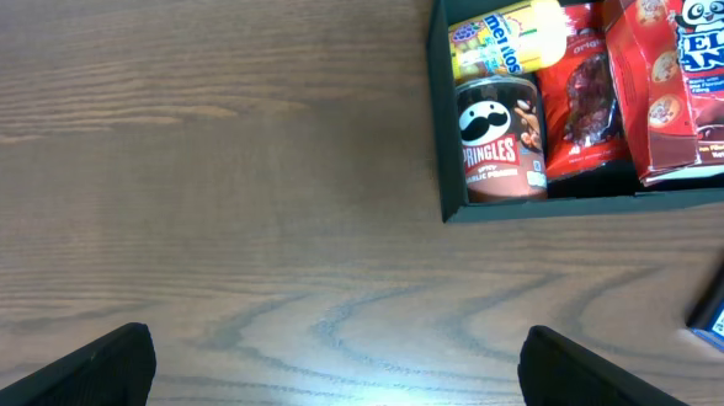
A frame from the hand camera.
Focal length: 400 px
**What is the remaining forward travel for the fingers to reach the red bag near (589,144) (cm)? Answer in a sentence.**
To be level with the red bag near (589,144), the gripper must still advance 23.9 centimetres.

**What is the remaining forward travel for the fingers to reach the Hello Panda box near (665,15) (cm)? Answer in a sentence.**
To be level with the Hello Panda box near (665,15), the gripper must still advance 22.0 centimetres.

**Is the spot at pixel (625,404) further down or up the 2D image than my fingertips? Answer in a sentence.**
In the 2D image, the spot at pixel (625,404) appears further down.

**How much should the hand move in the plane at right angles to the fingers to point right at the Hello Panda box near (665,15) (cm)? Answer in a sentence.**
The planar move that aligns the end effector with the Hello Panda box near (665,15) is 22.0 centimetres right and 7.0 centimetres up.

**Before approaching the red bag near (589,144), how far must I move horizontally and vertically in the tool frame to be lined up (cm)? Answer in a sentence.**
To center the red bag near (589,144) on the tool axis, the gripper moves 20.7 centimetres right and 2.5 centimetres down.

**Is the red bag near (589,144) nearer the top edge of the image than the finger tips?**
Yes.

